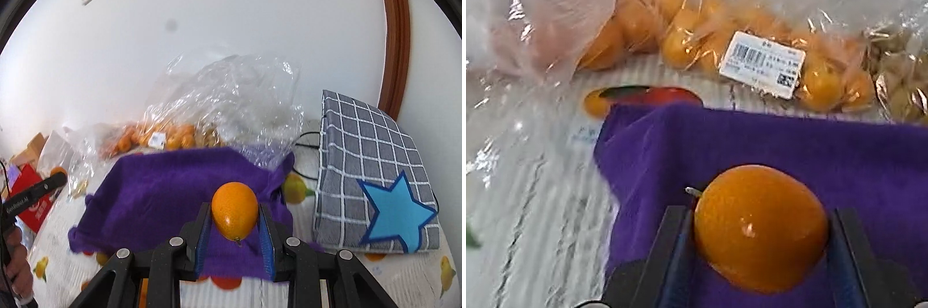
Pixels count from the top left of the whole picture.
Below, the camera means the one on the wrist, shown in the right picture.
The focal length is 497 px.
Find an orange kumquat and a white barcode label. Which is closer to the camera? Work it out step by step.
Orange kumquat: pixel (760, 227), depth ~ 10.7 cm
White barcode label: pixel (766, 65), depth ~ 36.9 cm
Compare the depths: 10.7 < 36.9
Answer: orange kumquat
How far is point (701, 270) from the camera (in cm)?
24.4
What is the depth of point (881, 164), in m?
0.319
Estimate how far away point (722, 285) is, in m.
0.240
